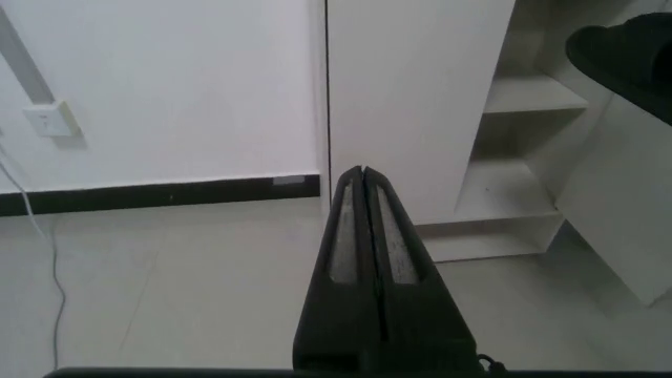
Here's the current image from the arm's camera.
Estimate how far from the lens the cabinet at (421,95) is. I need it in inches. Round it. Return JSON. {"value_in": 17}
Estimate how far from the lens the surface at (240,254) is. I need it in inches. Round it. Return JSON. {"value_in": 26}
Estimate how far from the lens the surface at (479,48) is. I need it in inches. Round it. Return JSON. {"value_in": 16}
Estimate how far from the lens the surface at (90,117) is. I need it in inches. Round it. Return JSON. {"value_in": 24}
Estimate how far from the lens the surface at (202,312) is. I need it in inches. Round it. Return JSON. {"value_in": 23}
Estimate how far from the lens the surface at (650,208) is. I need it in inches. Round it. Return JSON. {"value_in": 17}
